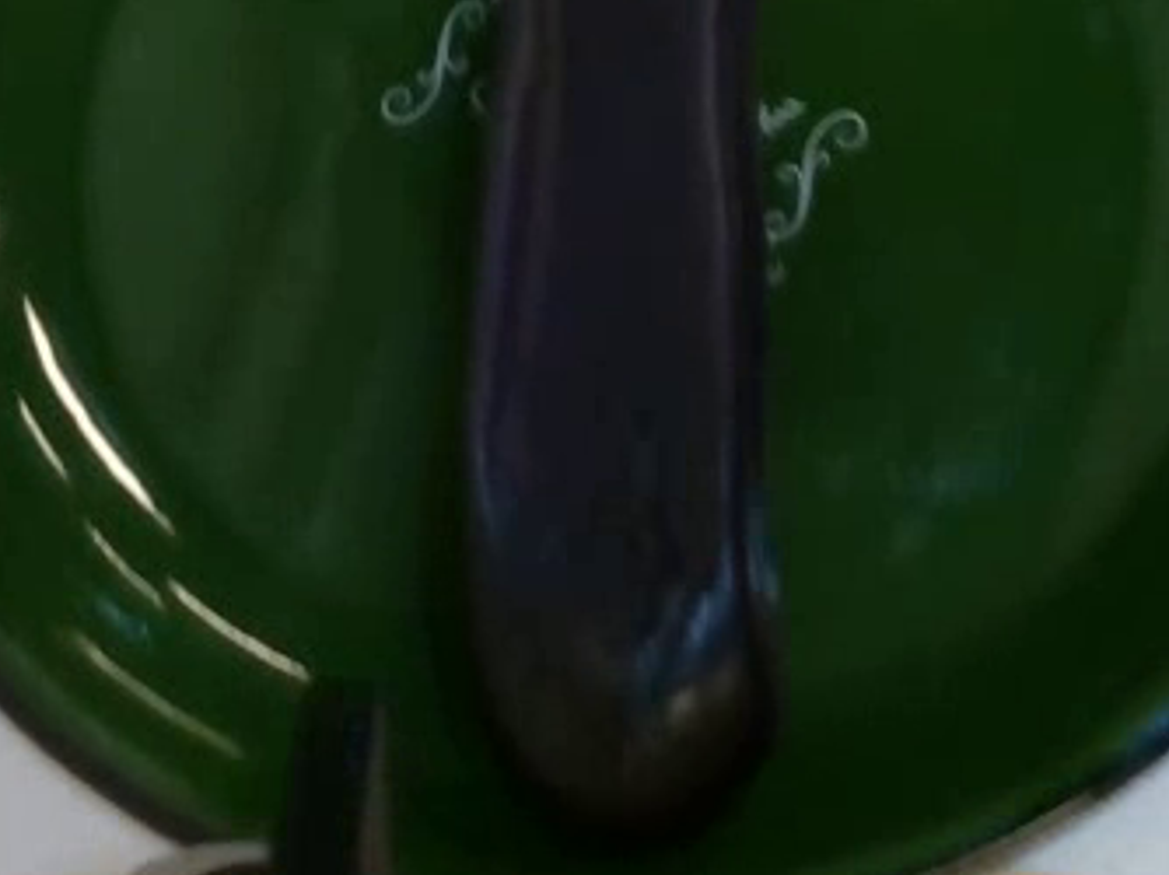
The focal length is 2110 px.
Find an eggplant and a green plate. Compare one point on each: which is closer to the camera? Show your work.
Eggplant: pixel (624, 229), depth: about 26.8 cm
Green plate: pixel (36, 57), depth: about 31.7 cm
Comparison: 26.8 < 31.7
Answer: eggplant
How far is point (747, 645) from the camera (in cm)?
25.8
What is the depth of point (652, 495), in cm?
25.9
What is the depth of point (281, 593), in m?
0.298
